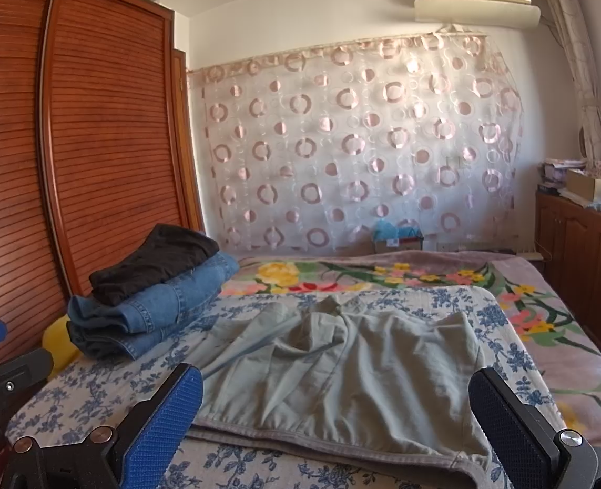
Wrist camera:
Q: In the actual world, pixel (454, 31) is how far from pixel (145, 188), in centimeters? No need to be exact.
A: Just about 209 centimeters.
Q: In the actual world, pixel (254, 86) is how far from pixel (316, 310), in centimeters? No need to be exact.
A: Just about 211 centimeters.
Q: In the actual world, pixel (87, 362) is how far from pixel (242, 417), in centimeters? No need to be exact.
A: Just about 33 centimeters.
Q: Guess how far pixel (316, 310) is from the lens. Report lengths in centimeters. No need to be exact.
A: I'd say 50 centimeters.
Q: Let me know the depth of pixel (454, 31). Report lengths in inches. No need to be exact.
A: Roughly 66 inches.
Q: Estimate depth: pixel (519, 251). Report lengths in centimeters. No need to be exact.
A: It's about 190 centimeters away.
